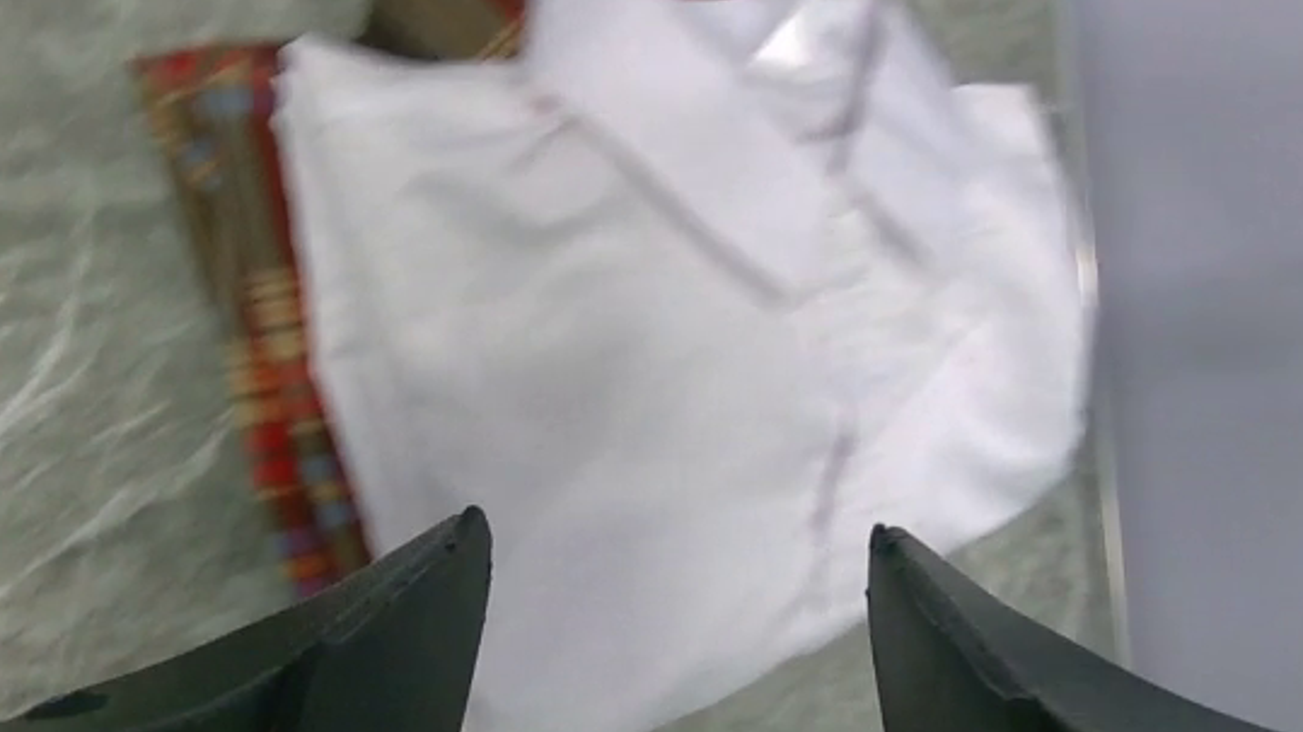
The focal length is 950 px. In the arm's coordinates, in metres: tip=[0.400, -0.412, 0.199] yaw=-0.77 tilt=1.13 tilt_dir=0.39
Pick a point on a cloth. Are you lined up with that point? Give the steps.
Cloth: at (446, 1)
Where the gripper would land if it went straight down: (358, 527)
Gap right in the picture ≈ 0.009 m
Gap up in the picture ≈ 0.146 m
Picture right, in the arm's axes = (cos(yaw), sin(yaw)) = (cos(-0.77), sin(-0.77)) = (0.718, -0.696)
Picture up, in the arm's axes = (-sin(yaw), cos(yaw)) = (0.696, 0.718)
Move = gap right × picture right + gap up × picture up = 0.009 × (0.718, -0.696) + 0.146 × (0.696, 0.718) = (0.108, 0.099) m
Goal = tip + move = (0.400, -0.412) + (0.108, 0.099) = (0.508, -0.313) m
Length of the move = √(0.108² + 0.099²) = 0.147 m
Lined up (within 0.02 m)? 0.147 ≥ 0.02, so no
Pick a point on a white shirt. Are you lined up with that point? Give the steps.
White shirt: at (699, 288)
Where the gripper would land if it went straight down: (358, 527)
Gap right in the picture ≈ 0.078 m
Gap up in the picture ≈ 0.070 m
Picture right, in the arm's axes = (cos(yaw), sin(yaw)) = (cos(-0.77), sin(-0.77)) = (0.718, -0.696)
Picture up, in the arm's axes = (-sin(yaw), cos(yaw)) = (0.696, 0.718)
Move = gap right × picture right + gap up × picture up = 0.078 × (0.718, -0.696) + 0.070 × (0.696, 0.718) = (0.105, -0.004) m
Goal = tip + move = (0.400, -0.412) + (0.105, -0.004) = (0.505, -0.416) m
Length of the move = √(0.105² + (-0.004)²) = 0.105 m
Lined up (within 0.02 m)? 0.105 ≥ 0.02, so no
